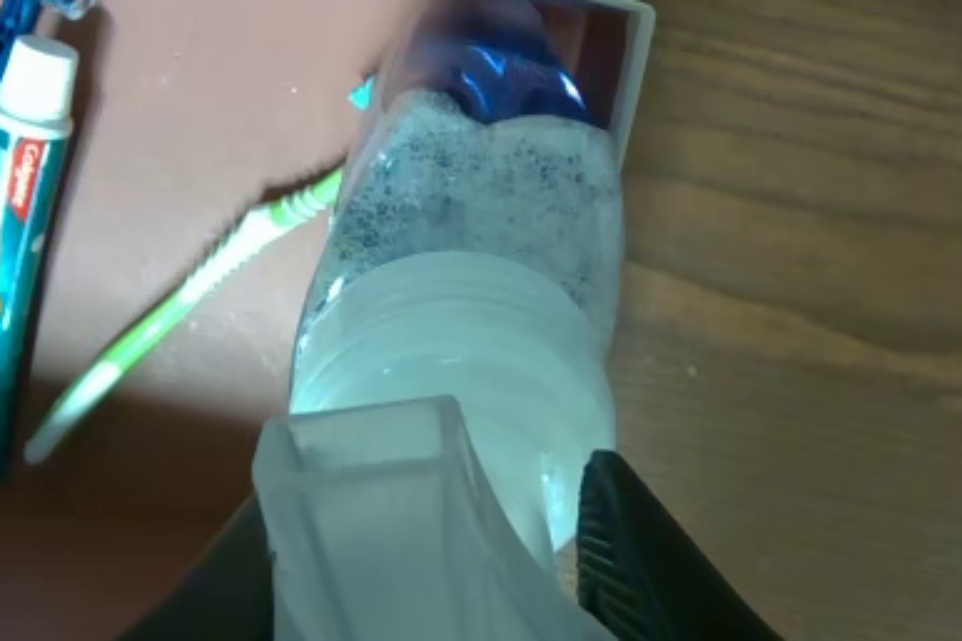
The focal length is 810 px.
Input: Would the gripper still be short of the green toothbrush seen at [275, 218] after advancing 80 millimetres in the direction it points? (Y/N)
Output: Y.
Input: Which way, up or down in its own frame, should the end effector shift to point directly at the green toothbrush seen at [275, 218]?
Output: Down.
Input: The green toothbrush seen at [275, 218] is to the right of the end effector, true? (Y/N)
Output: N.
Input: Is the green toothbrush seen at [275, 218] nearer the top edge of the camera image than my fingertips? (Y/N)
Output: Y.
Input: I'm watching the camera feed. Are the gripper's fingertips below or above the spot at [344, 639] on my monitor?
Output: Above.
